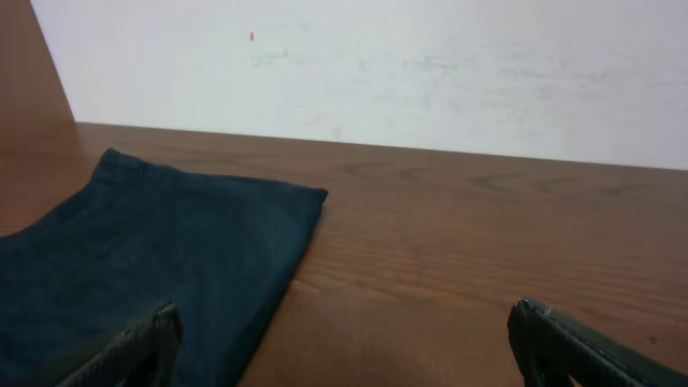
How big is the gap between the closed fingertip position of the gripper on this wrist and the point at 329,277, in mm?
247

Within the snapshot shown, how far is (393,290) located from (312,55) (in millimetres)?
392

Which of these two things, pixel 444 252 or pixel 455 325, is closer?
pixel 455 325

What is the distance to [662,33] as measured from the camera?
0.49 m

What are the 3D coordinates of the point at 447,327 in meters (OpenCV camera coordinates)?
(0.086, 0.113, 0.295)

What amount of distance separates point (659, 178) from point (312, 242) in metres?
0.58

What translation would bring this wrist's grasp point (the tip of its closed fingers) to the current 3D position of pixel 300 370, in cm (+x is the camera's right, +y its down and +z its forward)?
(-3.3, 9.6, 16.1)

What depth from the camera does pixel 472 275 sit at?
0.35m

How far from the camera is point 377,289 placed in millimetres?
328

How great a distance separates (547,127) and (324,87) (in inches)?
14.64

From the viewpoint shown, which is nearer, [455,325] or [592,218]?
[455,325]

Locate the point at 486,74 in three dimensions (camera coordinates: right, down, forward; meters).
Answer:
(0.216, -0.184, 0.537)

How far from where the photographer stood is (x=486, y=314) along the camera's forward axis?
0.31m

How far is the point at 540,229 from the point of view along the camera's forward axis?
424 mm

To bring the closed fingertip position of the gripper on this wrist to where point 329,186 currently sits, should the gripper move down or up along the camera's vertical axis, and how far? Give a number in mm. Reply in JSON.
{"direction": "up", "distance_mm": 44}

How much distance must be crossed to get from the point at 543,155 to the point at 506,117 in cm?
9.8

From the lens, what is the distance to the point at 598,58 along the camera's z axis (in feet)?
1.68

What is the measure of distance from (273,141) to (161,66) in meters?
0.22

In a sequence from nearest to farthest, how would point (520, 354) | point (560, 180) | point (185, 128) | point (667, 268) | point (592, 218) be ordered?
1. point (520, 354)
2. point (667, 268)
3. point (592, 218)
4. point (560, 180)
5. point (185, 128)

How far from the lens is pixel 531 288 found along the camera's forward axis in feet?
1.11

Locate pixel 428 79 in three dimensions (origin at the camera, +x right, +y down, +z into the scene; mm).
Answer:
(129, -181, 548)

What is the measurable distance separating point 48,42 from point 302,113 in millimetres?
443

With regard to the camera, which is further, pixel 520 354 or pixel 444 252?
pixel 444 252

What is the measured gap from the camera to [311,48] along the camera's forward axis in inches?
21.42

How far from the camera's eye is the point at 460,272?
0.35 metres

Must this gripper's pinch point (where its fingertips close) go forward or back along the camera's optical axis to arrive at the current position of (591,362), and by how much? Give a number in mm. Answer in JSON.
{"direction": "back", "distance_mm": 30}

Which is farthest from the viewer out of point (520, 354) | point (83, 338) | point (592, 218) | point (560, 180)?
point (560, 180)
